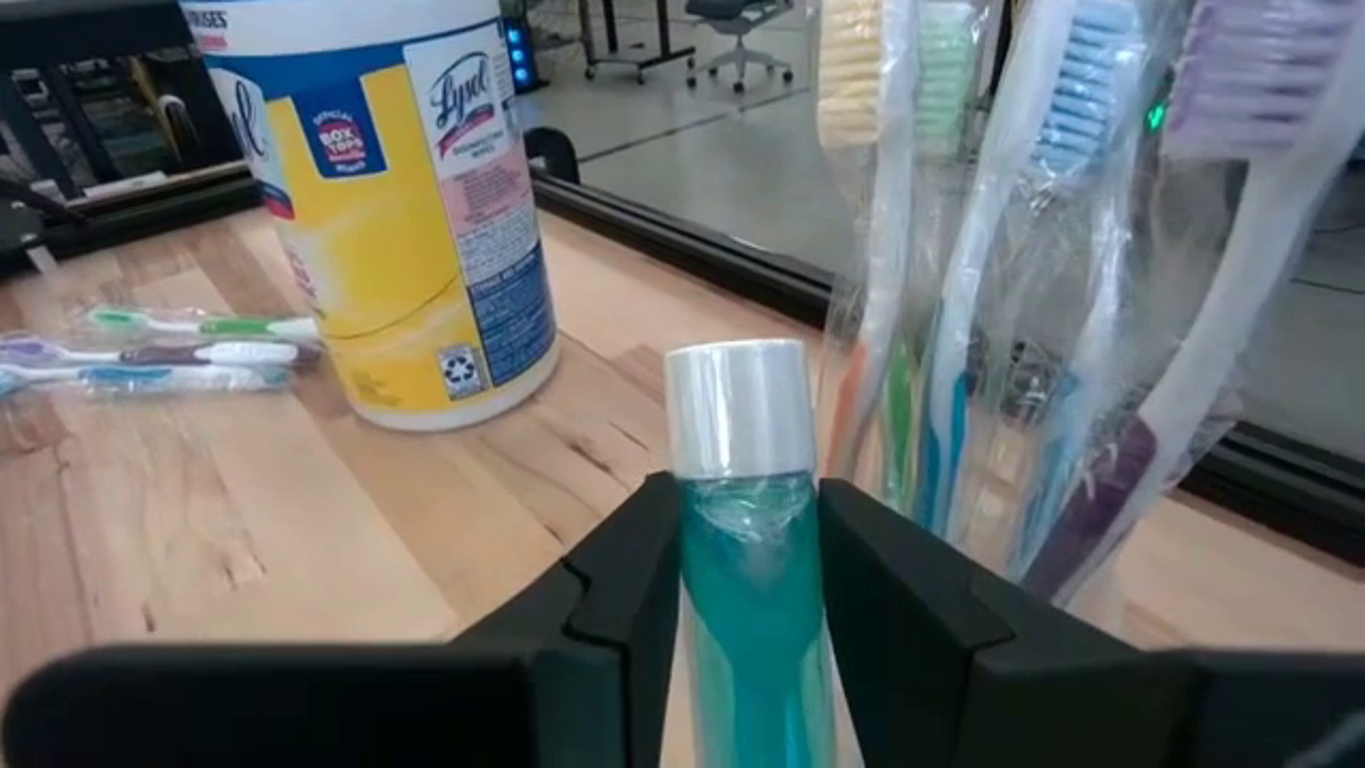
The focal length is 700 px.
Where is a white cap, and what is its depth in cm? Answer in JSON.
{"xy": [741, 423], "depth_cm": 10.1}
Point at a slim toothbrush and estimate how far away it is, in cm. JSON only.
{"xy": [1046, 141], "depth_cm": 11.3}
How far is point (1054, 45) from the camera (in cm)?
11.0
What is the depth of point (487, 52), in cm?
26.1
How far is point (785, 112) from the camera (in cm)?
399.9
